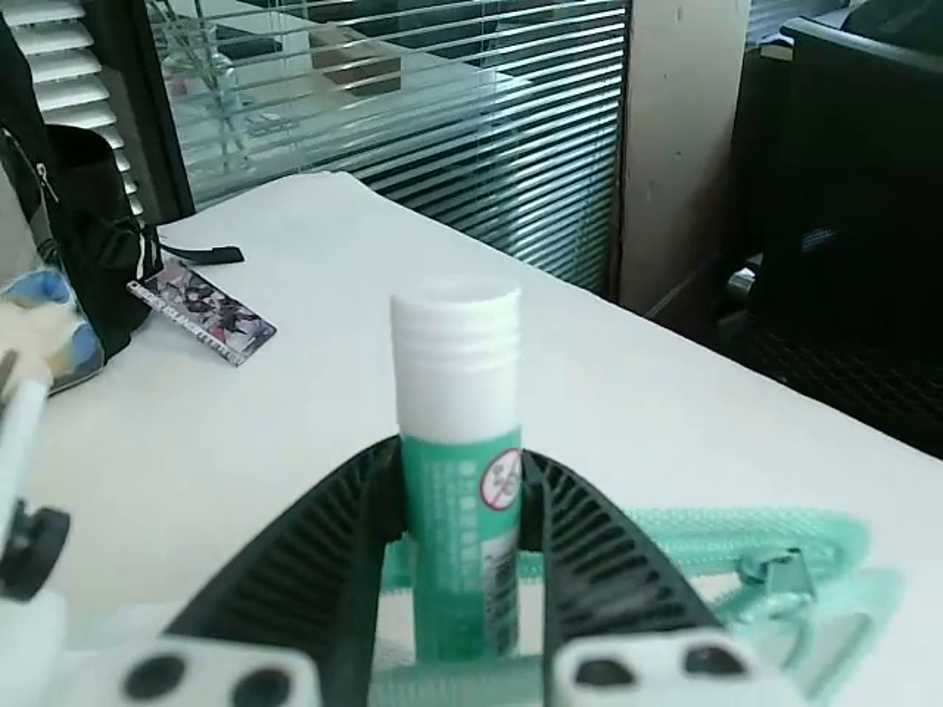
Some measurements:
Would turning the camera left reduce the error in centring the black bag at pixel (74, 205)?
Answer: yes
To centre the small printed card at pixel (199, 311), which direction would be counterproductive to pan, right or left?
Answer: right
